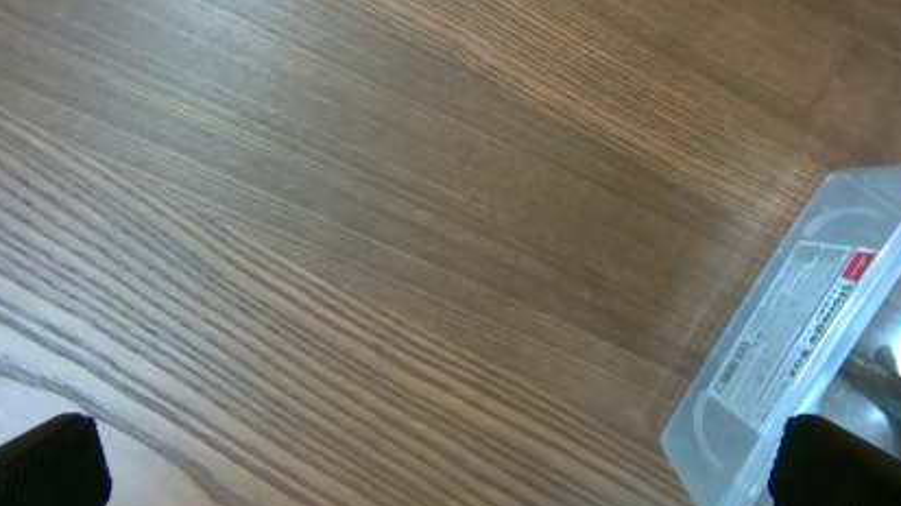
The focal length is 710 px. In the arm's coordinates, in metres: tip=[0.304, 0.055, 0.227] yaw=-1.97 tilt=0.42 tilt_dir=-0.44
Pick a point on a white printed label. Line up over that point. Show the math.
White printed label: at (821, 273)
Where the gripper would land: (435, 248)
Offset right in the image ≈ 0.154 m
Offset up in the image ≈ -0.002 m
Image right, in the arm's axes = (cos(yaw), sin(yaw)) = (cos(-1.97), sin(-1.97)) = (-0.389, -0.921)
Image up, in the arm's axes = (-sin(yaw), cos(yaw)) = (0.921, -0.389)
Move = offset right × image right + offset up × image up = 0.154 × (-0.389, -0.921) + (-0.002) × (0.921, -0.389) = (-0.062, -0.141) m
Target = tip + move = (0.304, 0.055) + (-0.062, -0.141) = (0.242, -0.086) m
Distance to move = √((-0.062)² + (-0.141)²) = 0.154 m
Lined up to begin with (within 0.02 m)? 0.154 ≥ 0.02, so no
